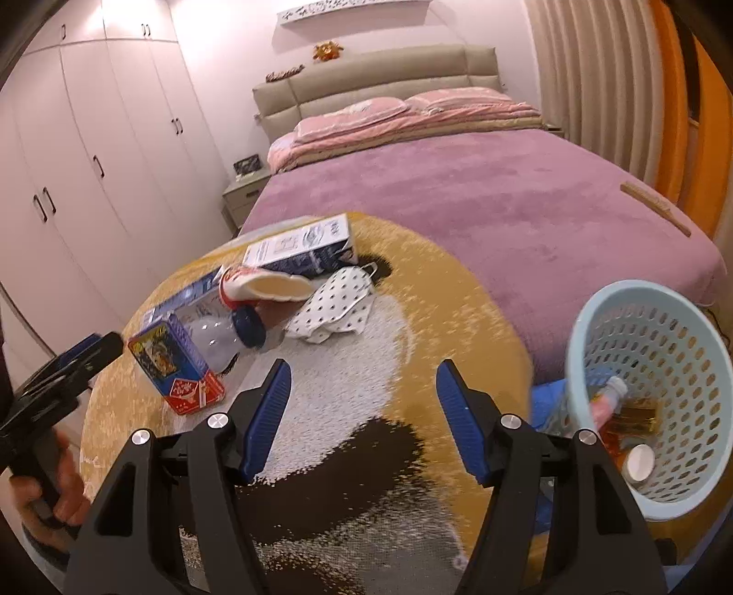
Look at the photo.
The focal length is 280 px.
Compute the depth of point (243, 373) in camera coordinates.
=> ~244 millimetres
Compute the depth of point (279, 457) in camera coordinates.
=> ~179 millimetres
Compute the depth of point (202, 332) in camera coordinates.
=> ~236 millimetres
